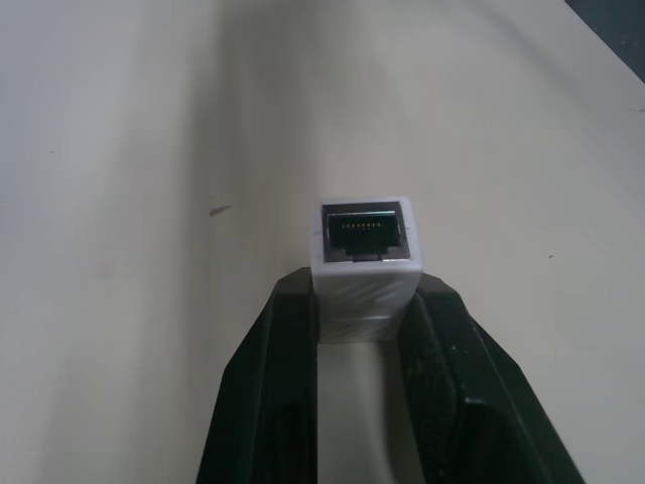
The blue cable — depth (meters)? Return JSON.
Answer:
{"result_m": null}
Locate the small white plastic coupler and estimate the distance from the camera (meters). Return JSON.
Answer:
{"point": [365, 248], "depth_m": 0.077}
